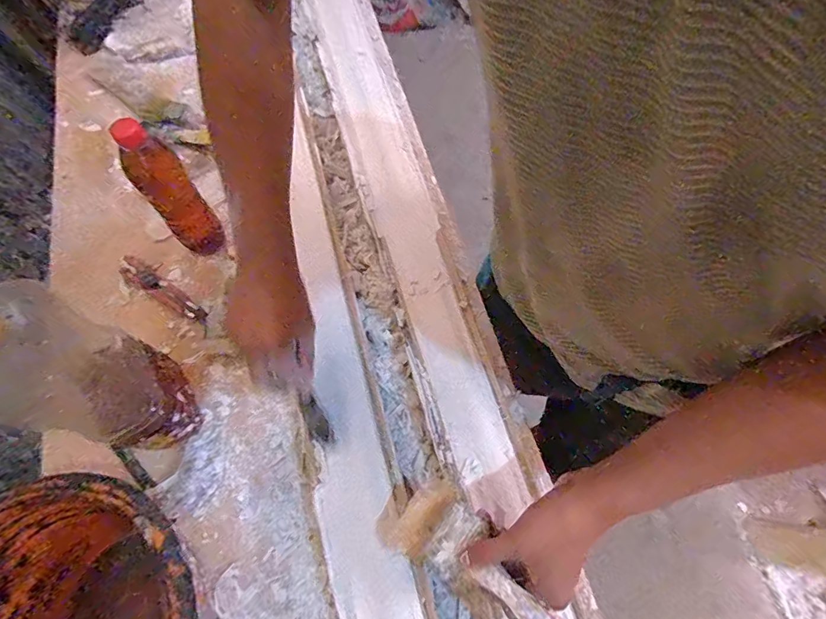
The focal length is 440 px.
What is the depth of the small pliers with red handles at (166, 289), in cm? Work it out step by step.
Edges: (121, 265), (208, 315)
Physical size: about 14.5 cm
Apparent size = sqrt((208 - 121)^2 + (315 - 265)^2) = 100 px
Depth = focal length * physical size / apparent size = 440 * 14.5 / 100 = 63.8 cm
